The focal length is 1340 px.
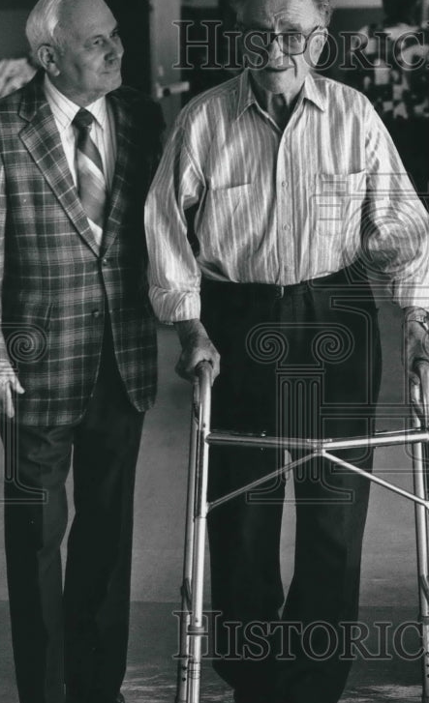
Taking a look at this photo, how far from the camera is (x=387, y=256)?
2647 millimetres

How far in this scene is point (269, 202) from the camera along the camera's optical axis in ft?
8.43

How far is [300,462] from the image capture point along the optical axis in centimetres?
252

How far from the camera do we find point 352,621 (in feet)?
9.20

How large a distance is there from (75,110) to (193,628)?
1.03m

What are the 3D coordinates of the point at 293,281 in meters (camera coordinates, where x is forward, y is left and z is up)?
(2.61, -0.15, 0.14)

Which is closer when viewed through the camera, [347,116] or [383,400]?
[347,116]

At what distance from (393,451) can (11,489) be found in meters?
2.62

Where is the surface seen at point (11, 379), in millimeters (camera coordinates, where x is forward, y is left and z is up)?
(2611, 396, -55)

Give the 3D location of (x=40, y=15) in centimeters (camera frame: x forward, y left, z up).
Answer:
(260, 34, 65)

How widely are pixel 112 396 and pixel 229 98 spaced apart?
640 millimetres

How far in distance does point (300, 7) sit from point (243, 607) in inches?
48.3

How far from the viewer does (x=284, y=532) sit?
422 cm

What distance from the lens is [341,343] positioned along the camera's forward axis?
2.64m

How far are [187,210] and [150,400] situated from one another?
0.40 metres

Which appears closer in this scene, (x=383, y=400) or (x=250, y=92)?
(x=250, y=92)

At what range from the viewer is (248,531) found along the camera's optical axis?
9.07ft

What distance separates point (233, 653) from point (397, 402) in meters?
2.91

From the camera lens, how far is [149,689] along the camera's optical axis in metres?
2.98

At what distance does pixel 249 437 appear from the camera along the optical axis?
8.17ft
